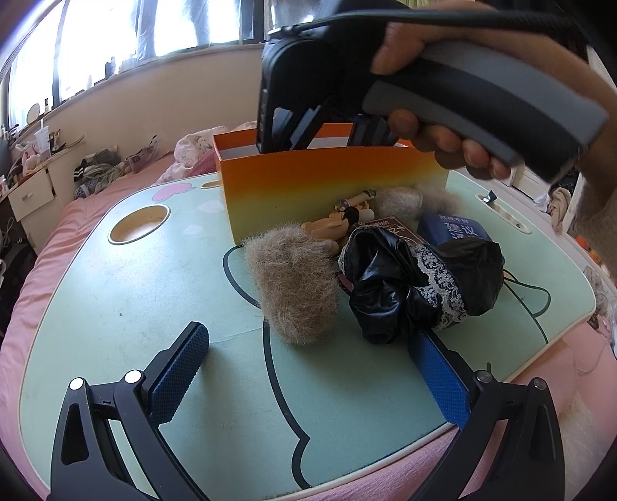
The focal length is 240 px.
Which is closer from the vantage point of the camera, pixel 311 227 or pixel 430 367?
pixel 430 367

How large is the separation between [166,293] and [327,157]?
0.145m

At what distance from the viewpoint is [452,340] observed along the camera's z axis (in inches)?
4.34

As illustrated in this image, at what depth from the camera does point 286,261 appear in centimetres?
10.0

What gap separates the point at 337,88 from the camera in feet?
0.317

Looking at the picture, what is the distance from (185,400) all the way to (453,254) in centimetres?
14.3

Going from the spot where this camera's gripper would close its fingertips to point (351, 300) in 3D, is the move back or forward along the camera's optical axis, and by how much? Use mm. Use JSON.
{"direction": "back", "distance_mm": 24}

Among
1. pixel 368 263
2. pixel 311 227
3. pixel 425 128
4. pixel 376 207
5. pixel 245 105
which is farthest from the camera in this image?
pixel 245 105

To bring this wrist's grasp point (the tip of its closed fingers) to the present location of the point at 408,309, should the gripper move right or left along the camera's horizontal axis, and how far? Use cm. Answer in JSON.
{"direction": "right", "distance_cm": 4.4}

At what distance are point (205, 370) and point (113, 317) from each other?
8.3 centimetres

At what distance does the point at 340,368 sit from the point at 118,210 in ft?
1.048

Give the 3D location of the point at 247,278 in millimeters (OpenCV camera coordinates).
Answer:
(-38, 13, 148)

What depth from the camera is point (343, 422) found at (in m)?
0.081

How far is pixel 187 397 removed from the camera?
86 mm

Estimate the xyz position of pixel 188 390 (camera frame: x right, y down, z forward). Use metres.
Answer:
(-0.055, 0.062, 0.089)

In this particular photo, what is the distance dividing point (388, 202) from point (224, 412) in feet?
0.577

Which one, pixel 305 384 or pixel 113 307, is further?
pixel 113 307

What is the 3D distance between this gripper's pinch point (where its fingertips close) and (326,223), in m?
0.066

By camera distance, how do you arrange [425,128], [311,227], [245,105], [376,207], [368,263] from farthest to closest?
[245,105], [376,207], [311,227], [368,263], [425,128]

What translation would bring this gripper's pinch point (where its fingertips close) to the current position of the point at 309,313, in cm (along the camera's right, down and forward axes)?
(0.1, -1.3, -3.7)

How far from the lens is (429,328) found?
0.096m

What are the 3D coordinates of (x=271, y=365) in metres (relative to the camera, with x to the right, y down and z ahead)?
(-0.017, 0.050, 0.103)

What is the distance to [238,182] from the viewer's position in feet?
0.494

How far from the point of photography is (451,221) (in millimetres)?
170

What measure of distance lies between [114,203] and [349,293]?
973 mm

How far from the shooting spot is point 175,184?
29.0cm

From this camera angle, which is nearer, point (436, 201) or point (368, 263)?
point (368, 263)
